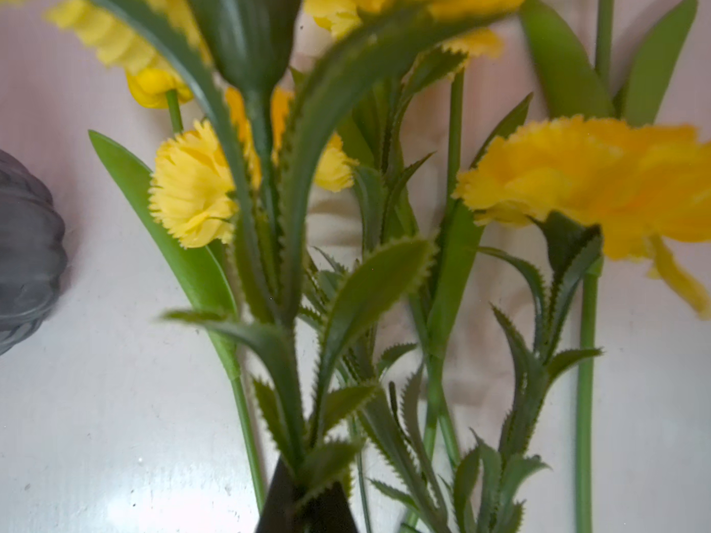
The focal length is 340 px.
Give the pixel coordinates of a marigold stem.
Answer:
(264, 173)

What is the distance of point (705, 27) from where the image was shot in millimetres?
169

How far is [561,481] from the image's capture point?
0.162 m

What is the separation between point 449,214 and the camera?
0.155 metres

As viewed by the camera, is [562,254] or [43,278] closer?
[562,254]

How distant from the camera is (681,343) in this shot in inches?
6.48

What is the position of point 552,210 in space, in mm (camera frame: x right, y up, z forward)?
(55, 15, 108)

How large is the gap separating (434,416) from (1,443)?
8.87 inches

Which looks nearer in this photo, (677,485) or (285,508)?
(285,508)

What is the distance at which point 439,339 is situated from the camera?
0.151 m

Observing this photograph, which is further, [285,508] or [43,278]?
[43,278]

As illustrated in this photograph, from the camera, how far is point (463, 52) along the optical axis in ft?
0.326

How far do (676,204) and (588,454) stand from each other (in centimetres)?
11.5

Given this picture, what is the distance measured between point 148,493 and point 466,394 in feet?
0.528

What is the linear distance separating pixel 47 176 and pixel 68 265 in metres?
0.047

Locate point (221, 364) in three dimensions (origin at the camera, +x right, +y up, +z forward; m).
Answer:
(-0.066, -0.045, 0.161)

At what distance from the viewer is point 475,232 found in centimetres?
15.4

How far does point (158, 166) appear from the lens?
0.110 m
